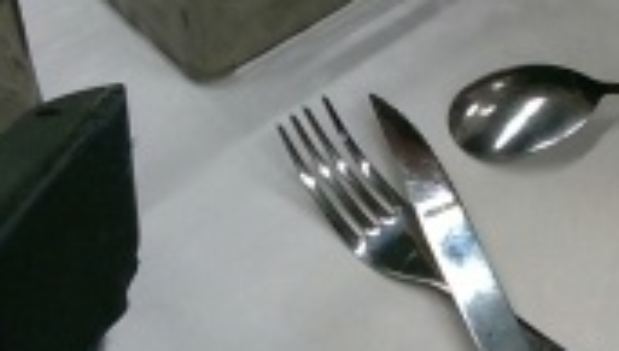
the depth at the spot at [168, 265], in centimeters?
23.0 centimeters.
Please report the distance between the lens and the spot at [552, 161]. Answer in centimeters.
25.9 centimeters.
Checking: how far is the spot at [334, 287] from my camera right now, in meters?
0.228 meters.
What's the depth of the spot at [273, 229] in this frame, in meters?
0.239 meters.
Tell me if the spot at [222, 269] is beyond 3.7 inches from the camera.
Yes.
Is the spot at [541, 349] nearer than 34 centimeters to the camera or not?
Yes.
